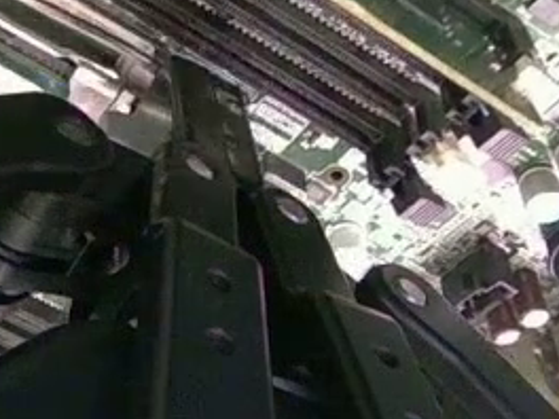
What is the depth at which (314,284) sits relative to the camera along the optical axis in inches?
4.39

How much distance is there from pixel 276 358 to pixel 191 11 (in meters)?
0.074

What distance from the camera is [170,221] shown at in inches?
3.85

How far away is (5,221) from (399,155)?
0.087 meters

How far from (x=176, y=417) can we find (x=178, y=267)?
22 millimetres

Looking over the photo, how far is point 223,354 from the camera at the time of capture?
0.082 metres

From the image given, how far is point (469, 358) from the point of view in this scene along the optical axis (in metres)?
0.114

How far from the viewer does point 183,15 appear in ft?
0.502

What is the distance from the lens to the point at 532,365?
20.7 centimetres

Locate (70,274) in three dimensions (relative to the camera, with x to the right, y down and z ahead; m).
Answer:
(-0.028, 0.009, 0.109)

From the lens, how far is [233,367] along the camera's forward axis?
8.1 centimetres

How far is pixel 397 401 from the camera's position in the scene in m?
0.090

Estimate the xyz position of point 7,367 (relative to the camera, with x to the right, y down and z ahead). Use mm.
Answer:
(-25, 15, 75)

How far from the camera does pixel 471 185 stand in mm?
162

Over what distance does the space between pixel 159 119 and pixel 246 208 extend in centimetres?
2.5

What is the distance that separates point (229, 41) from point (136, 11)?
0.060 feet

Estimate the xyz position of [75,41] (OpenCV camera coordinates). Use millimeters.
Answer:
(-39, -32, 156)
